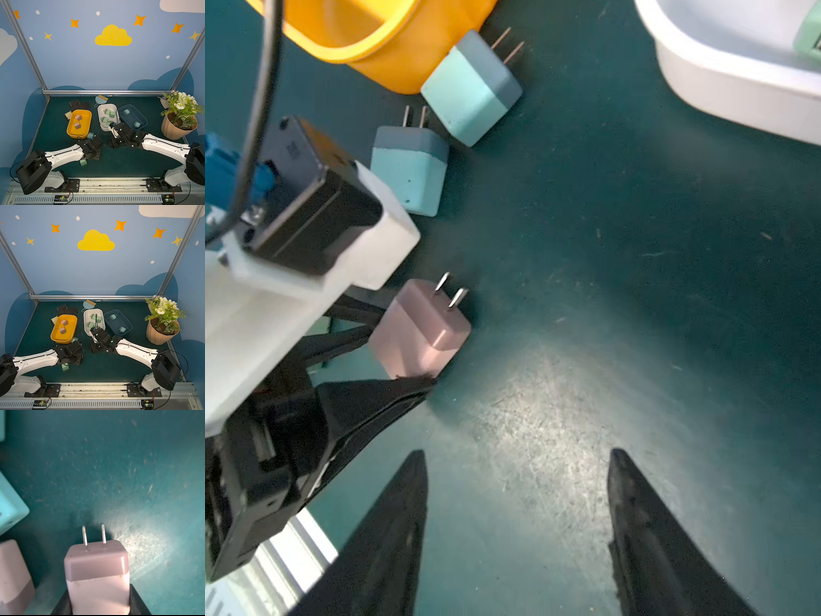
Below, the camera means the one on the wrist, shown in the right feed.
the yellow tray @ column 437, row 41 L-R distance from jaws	4.5 cm to the left
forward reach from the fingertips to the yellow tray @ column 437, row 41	17.5 cm
